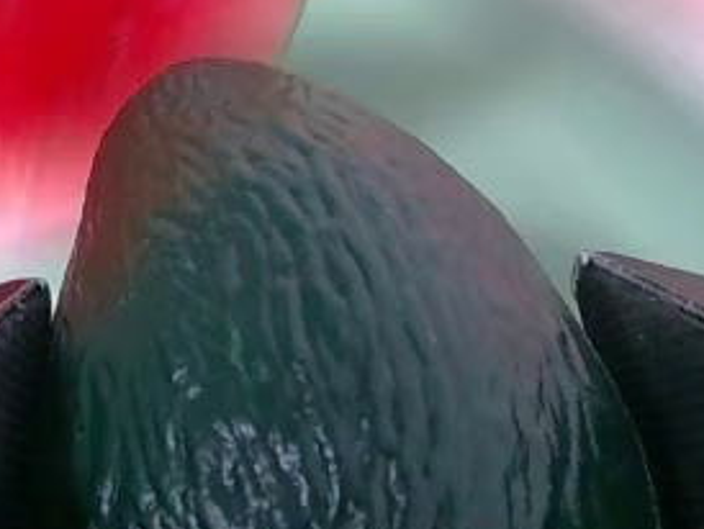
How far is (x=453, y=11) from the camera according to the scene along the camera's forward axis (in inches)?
7.18

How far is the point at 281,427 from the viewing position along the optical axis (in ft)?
0.214

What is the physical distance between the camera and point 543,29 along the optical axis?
0.180m

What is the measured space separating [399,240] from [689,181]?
10.0cm

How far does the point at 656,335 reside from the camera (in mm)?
84

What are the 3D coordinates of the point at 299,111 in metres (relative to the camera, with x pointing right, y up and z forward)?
(-0.005, 0.014, 0.091)

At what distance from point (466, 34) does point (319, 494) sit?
0.131 metres

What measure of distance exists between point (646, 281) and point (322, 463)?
37mm

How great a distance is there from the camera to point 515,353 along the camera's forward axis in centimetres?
7.3

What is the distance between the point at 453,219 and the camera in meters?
0.082

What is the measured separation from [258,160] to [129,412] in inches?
0.97

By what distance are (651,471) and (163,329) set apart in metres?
0.040

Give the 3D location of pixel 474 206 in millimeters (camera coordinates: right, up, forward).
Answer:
(10, 5, 87)

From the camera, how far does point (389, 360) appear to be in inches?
2.68

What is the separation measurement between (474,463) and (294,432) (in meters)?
0.012

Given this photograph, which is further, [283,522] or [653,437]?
[653,437]

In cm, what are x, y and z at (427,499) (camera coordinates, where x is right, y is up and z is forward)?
(0.5, -1.4, 6.4)

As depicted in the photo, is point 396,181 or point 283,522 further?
point 396,181

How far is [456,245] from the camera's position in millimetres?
79

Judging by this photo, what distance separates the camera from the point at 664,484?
0.267 feet
